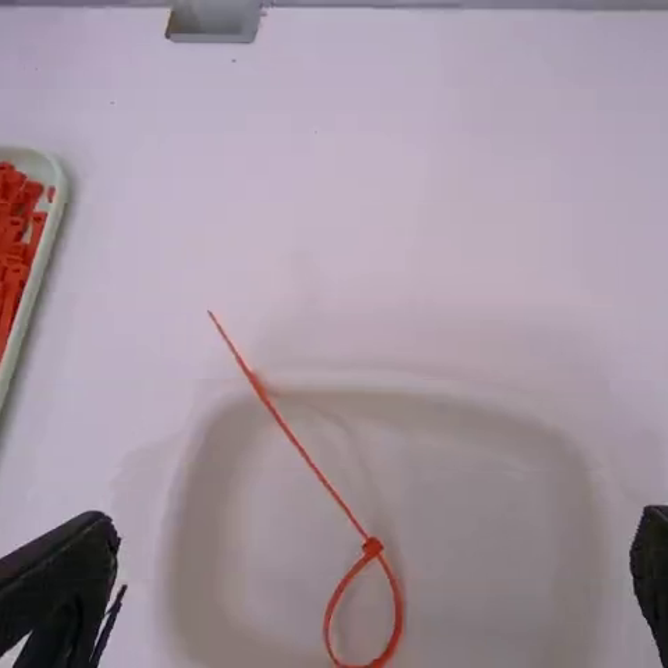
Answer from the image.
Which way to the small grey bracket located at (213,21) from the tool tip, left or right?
left
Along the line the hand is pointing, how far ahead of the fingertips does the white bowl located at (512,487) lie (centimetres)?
13.2
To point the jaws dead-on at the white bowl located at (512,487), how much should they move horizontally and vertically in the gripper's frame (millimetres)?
right: 64, down: 103
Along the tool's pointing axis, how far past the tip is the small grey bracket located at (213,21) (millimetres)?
362
